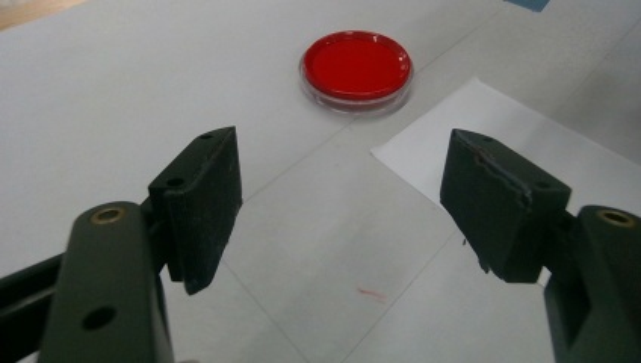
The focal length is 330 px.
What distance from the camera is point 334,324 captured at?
14.6cm

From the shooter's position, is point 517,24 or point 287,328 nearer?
point 287,328

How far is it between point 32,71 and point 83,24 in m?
0.069

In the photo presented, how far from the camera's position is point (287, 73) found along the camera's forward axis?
0.815 ft

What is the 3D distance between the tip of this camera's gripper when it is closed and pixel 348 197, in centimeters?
7.8

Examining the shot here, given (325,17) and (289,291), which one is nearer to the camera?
(289,291)

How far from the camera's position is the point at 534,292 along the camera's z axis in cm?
15.2

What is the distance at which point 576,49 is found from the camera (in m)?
0.260

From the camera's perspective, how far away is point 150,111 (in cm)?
22.7

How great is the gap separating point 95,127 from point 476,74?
0.272 metres

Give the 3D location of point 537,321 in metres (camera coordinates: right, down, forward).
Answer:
(0.096, 0.062, 0.145)

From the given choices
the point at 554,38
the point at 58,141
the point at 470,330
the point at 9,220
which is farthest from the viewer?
the point at 554,38

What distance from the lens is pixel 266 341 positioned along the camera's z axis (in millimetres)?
142

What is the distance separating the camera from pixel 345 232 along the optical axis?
172mm

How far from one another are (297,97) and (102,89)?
0.477 ft

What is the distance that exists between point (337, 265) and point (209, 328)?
0.065 m

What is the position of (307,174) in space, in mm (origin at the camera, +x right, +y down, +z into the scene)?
(-8, -4, 194)

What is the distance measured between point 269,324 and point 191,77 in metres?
0.190

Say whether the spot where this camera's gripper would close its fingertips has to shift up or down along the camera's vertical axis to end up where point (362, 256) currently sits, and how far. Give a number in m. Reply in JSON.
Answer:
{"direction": "down", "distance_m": 0.042}

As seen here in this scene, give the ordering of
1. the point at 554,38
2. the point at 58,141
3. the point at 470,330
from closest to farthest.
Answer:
the point at 470,330 → the point at 58,141 → the point at 554,38

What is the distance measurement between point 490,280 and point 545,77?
173 mm

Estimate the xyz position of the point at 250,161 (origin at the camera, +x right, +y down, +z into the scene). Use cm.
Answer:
(-4.3, -1.3, 20.0)

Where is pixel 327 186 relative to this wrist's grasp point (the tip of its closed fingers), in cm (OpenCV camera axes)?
(-0.1, 0.8, 8.1)

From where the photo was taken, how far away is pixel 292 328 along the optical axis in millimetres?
145

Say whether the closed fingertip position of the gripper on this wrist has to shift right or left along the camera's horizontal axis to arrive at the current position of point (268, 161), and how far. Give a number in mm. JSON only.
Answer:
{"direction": "left", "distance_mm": 36}

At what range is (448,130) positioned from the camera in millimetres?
211
